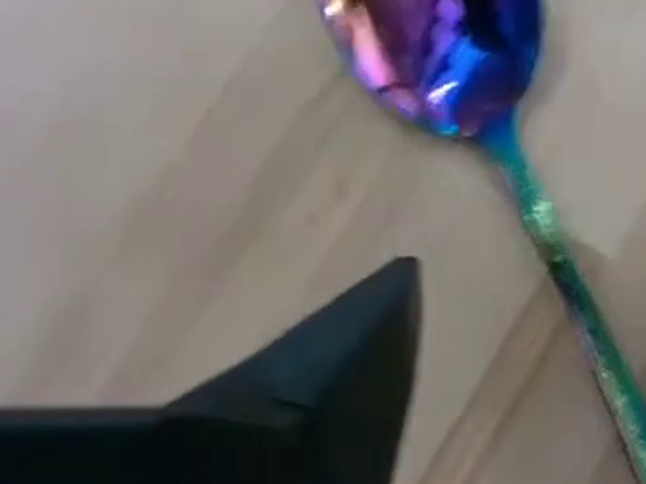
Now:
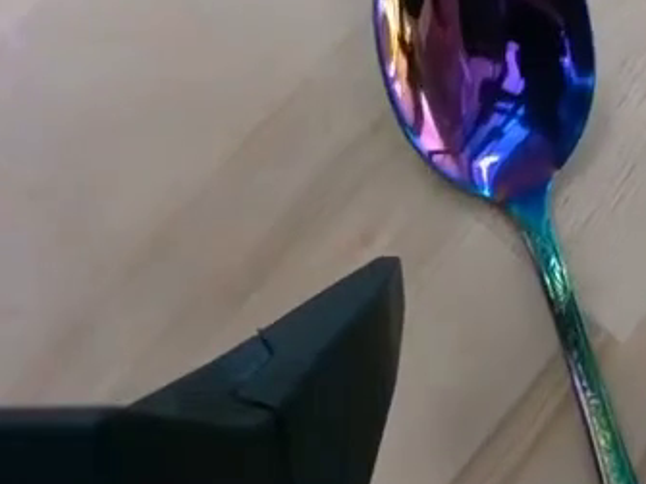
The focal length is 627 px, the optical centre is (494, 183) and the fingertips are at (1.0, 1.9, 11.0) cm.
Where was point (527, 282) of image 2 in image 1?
[507, 214]
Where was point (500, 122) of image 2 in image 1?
[452, 53]
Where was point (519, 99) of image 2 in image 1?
[464, 25]
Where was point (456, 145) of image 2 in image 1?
[413, 83]
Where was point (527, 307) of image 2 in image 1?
[510, 238]
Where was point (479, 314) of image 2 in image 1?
[465, 250]
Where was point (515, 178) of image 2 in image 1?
[477, 109]
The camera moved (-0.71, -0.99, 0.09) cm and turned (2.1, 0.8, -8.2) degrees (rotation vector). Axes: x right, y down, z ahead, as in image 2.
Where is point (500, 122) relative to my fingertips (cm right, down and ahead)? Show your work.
In image 1: (452, 53)
Lens distortion: small
With the camera's turn undone = (452, 53) rotated by (-2.1, -0.8, 8.2) degrees = (461, 71)
Disparity in y = 71 - 122 = -51 px
Pixels from centre = 71 - 183 = -112 px
Depth = (focal length * move down - pixels from centre * move ahead) / disparity = (627 * (-0.99) - (-112) * 0.09) / (-51) = (-620.73 - (-10.08)) / (-51) = -610.65 / (-51) = 12.0 cm
Right of the camera = (x - centre x) * depth / focal length = (500 - 494) * 12.0 / 627 = 0.1 cm
Down from the camera = (y - centre y) * depth / focal length = (122 - 183) * 12.0 / 627 = -1.2 cm
Offset = (right, down, depth) - fingertips = (0.1, -1.2, 12.0) - (1.0, 1.9, 11.0) = (-0.9, -3.1, 1.0) cm
Between the fingers? no
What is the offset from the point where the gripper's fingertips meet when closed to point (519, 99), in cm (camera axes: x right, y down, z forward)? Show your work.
In image 1: (464, 25)
Lens distortion: small
With the camera's turn undone = (464, 25) rotated by (-2.1, -0.8, 8.2) degrees = (477, 46)
Disparity in y = 46 - 99 = -53 px
Pixels from centre = 46 - 183 = -137 px
Depth = (focal length * move down - pixels from centre * move ahead) / disparity = (627 * (-0.99) - (-137) * 0.09) / (-53) = (-620.73 - (-12.33)) / (-53) = -608.4 / (-53) = 11.5 cm
Right of the camera = (x - centre x) * depth / focal length = (519 - 494) * 11.5 / 627 = 0.5 cm
Down from the camera = (y - centre y) * depth / focal length = (99 - 183) * 11.5 / 627 = -1.5 cm
Offset = (right, down, depth) - fingertips = (0.5, -1.5, 11.5) - (1.0, 1.9, 11.0) = (-0.5, -3.4, 0.5) cm
Between the fingers? no
